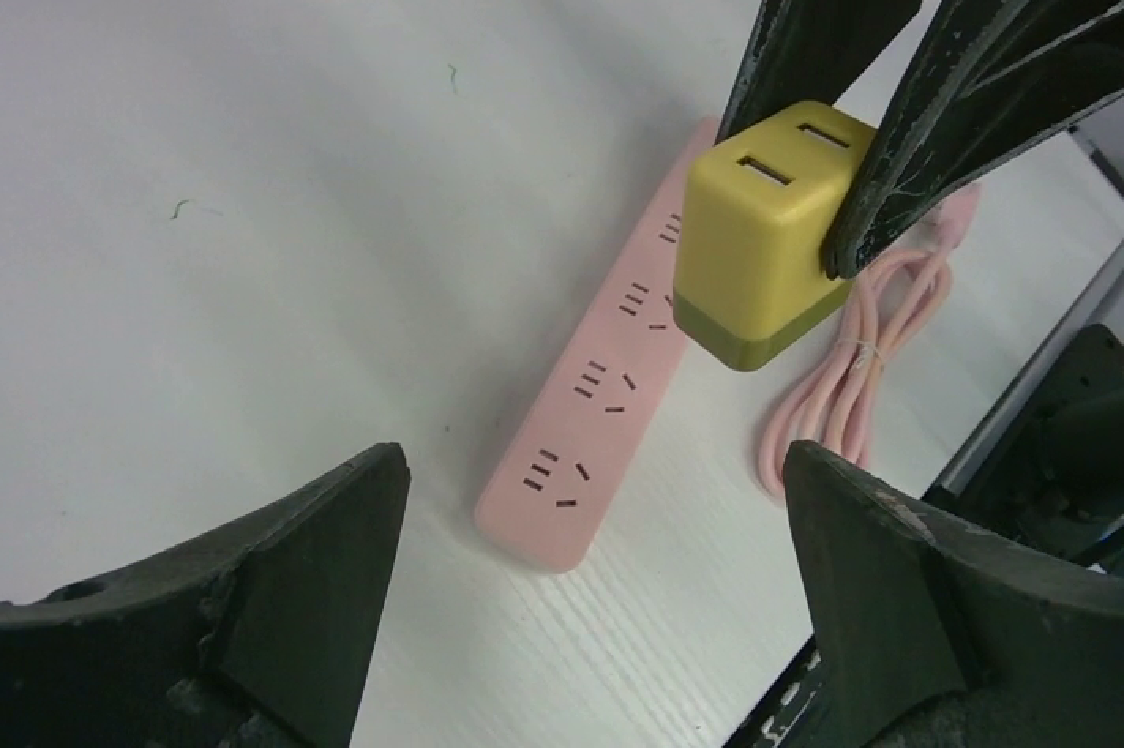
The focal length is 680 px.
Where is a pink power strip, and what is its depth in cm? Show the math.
Position in the image: (562, 467)
Edges: (583, 319), (675, 371)
Size in the image = √((675 - 583)² + (371 - 319)²) = 106 px
Real size ≈ 4.3 cm
Distance from the camera = focal length · real size / size in the image = 680 · 4.3 / 106 = 27.6 cm
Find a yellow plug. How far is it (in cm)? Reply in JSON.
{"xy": [772, 179], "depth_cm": 12.9}
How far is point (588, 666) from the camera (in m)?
0.268
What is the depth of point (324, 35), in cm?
31.1
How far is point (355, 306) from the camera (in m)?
0.279
